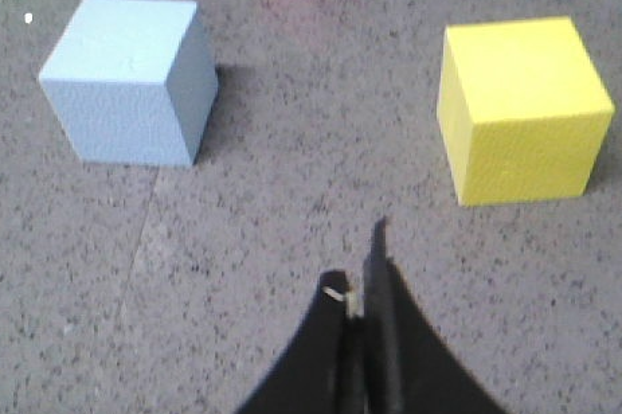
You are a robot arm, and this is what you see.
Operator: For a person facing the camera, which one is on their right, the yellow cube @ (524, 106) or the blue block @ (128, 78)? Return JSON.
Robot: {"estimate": "the blue block"}
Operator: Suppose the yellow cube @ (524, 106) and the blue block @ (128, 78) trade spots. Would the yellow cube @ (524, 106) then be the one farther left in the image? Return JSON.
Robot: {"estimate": "yes"}
